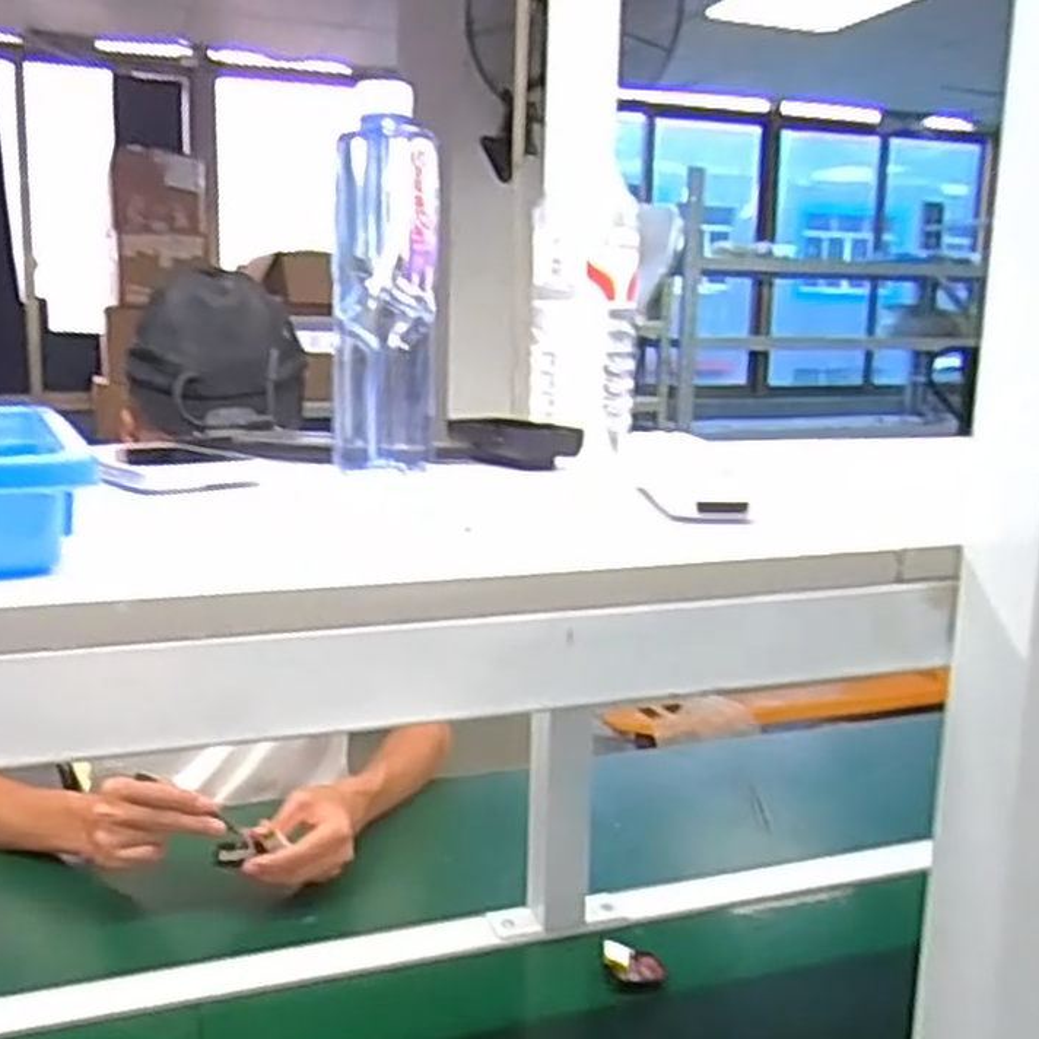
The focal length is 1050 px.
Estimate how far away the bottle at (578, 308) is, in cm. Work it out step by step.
Edges: (616, 165), (610, 449)
Actual span: about 19.0 cm
Apparent span = sqrt((616 - 610)^2 + (449 - 165)^2) = 284 px
Distance from the camera = focal length * actual span / apparent span = 1050 * 19.0 / 284 = 70.2 cm
